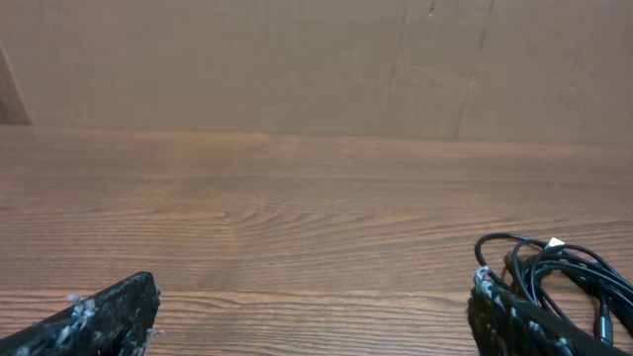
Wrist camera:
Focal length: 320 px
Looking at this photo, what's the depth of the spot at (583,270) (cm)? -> 31.1cm
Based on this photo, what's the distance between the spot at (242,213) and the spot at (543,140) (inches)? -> 24.4in
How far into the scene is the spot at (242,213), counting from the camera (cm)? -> 39.9cm
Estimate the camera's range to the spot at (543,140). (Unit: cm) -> 64.9cm
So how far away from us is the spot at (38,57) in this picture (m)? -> 0.549m
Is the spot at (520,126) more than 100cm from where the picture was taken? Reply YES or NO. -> NO
